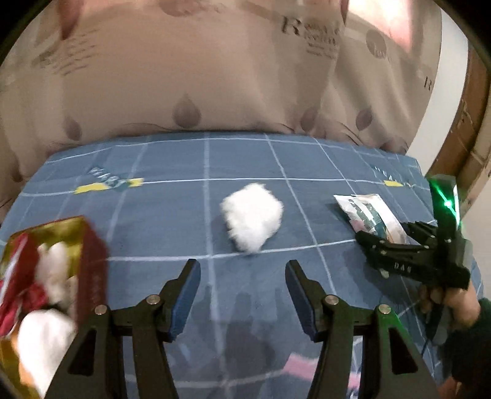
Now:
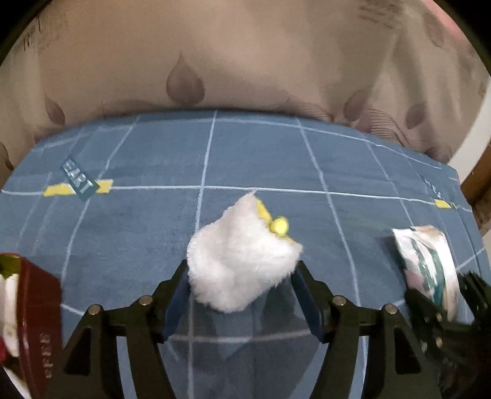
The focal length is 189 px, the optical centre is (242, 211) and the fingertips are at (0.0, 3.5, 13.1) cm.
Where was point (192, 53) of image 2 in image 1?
[192, 90]
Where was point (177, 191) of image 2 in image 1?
[191, 183]
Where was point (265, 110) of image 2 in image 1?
[242, 130]
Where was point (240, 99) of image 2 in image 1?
[225, 122]
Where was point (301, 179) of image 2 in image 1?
[270, 172]
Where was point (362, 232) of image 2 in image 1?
[313, 200]
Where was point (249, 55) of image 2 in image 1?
[232, 90]
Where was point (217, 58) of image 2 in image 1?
[209, 93]
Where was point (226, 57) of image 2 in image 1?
[216, 92]
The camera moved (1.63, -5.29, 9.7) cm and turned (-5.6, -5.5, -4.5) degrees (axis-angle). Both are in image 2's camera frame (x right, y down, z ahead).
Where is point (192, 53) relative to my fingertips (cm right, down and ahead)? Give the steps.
Same point in image 1: (192, 90)
Lens distortion: too large to triangulate
Estimated depth ≈ 17.7 cm
Right of the camera ≈ -6.5 cm
Down from the camera ≈ -20.8 cm
From the fingertips = (right, down, depth) − fingertips = (-6.5, -20.8, 17.7) − (0.0, 3.5, 13.1) = (-6.5, -24.3, 4.6) cm
Between the fingers? no
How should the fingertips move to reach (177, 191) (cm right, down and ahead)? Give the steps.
Same point in image 1: (191, 183)
Lens distortion: small
Without the rotation = (191, 183) rotated by (5.6, 5.5, 4.5) degrees = (212, 161)
Shift in x = 212 − 177 = 35 px
Pixels from centre = 212 − 242 = -30 px
Depth = (focal length × move right − pixels from centre × move ahead) / shift = (189 × 1.63 − (-30) × 9.7) / 35 = (308.07 − (-291)) / 35 = 599.07 / 35 = 17.1 cm
Right of the camera ≈ -6.1 cm
Down from the camera ≈ -1.9 cm
From the fingertips = (right, down, depth) − fingertips = (-6.1, -1.9, 17.1) − (0.0, 3.5, 13.1) = (-6.1, -5.4, 4.0) cm
Between the fingers? no
